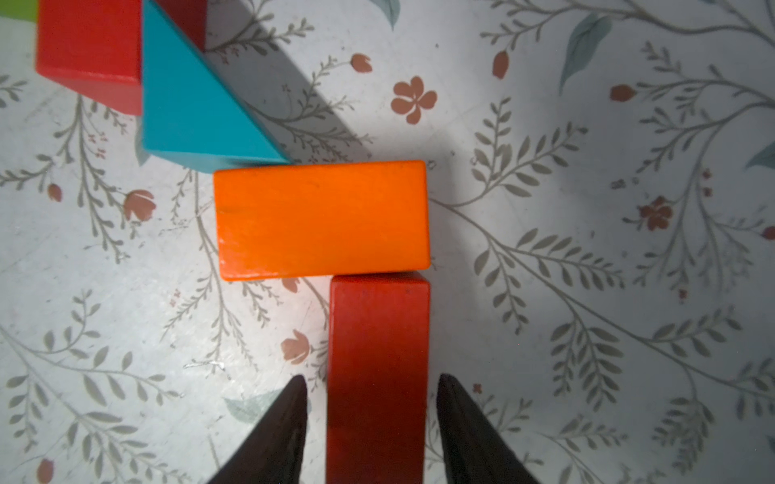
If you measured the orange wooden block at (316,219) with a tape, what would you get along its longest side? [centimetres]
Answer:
My estimate is 5.9 centimetres.
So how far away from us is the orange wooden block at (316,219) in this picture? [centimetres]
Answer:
Approximately 7.7 centimetres.
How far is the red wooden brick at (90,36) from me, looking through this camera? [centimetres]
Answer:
It's 7.4 centimetres away.
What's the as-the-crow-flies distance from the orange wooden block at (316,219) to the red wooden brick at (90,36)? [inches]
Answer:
Approximately 3.0 inches.
